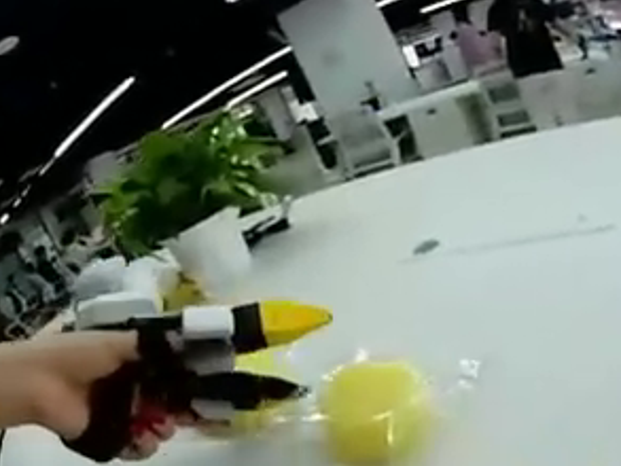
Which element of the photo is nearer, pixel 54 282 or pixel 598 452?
pixel 598 452

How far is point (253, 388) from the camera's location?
12.18 inches

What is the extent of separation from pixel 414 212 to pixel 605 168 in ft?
1.108

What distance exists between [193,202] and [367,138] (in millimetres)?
2934

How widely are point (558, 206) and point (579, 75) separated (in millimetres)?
2525

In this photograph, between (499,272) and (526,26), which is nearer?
(499,272)

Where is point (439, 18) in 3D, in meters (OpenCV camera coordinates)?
(1.716, -3.009, 5.446)

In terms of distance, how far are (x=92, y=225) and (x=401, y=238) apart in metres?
5.349

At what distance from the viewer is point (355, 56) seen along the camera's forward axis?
542.3 centimetres

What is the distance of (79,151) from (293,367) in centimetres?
560.3

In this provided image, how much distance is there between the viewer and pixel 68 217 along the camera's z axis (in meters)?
5.088

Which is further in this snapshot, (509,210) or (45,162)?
(45,162)

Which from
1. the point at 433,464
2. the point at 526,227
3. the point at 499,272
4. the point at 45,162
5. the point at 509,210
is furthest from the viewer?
the point at 45,162

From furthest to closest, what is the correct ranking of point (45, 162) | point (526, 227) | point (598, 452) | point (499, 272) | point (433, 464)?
point (45, 162) > point (526, 227) > point (499, 272) > point (433, 464) > point (598, 452)

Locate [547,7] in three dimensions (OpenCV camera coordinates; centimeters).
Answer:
(143.2, -148.4, 224.9)

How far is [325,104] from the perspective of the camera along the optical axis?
5.569 meters

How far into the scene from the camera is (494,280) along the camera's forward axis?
0.431 m

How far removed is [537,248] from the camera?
45.2 cm

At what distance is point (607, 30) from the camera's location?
2.479m

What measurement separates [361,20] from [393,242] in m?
5.491

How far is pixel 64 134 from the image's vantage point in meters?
4.968

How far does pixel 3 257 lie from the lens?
15.620ft

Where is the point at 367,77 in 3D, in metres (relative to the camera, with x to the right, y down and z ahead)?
(0.717, -2.014, 5.462)
